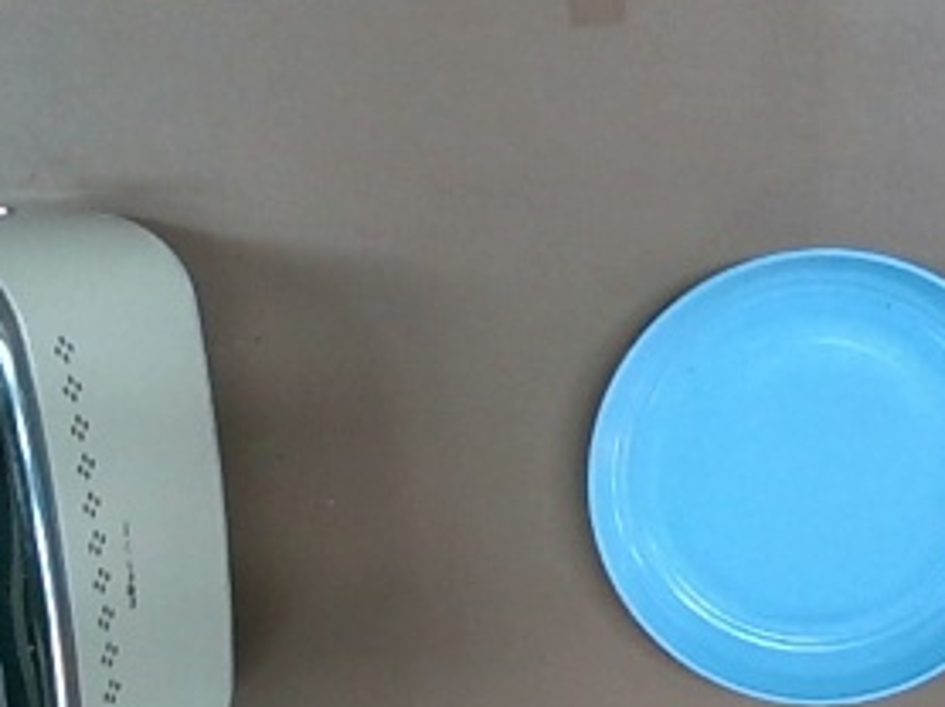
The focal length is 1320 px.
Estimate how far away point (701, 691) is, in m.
0.598
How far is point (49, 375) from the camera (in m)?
0.417
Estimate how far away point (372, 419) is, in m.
0.582
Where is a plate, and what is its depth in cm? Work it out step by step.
Position in the image: (824, 433)
Edges: (822, 249), (822, 701)
Apparent size = 701 - 249 = 452 px
Real size ≈ 19.7 cm
Distance from the camera = focal length × real size / apparent size = 1320 × 19.7 / 452 = 57.5 cm
